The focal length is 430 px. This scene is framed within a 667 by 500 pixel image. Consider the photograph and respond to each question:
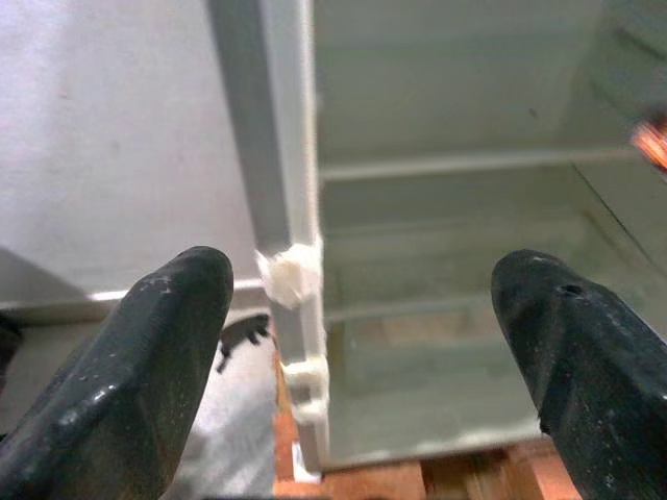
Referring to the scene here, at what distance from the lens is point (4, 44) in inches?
20.08

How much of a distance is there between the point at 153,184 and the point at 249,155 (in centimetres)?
57.7

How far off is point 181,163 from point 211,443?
0.509 meters

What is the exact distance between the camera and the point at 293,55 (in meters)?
0.149

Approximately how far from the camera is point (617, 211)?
50.6 centimetres

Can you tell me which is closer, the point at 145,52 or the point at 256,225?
the point at 256,225

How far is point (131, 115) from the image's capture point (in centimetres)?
59.1

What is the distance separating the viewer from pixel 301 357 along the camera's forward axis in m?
0.307

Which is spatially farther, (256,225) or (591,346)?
(256,225)

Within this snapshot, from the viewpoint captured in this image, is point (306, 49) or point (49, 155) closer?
point (306, 49)

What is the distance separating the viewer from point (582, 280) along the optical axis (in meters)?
0.079

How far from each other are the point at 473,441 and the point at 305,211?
1.583ft

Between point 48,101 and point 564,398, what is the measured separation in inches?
27.28

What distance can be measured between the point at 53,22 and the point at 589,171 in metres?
0.689

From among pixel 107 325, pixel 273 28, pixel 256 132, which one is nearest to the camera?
pixel 107 325

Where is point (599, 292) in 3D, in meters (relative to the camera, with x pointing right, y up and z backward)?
(0.047, -0.007, -0.074)

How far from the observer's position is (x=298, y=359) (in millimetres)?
308

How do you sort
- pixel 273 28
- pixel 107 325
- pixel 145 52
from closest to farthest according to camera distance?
pixel 107 325 < pixel 273 28 < pixel 145 52

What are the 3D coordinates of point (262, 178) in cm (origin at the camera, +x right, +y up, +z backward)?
(-3.2, 3.1, -18.1)

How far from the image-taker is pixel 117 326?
0.209 feet

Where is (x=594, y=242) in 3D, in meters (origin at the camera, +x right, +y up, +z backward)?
(0.323, 0.011, -0.522)

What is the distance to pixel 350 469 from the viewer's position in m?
0.573
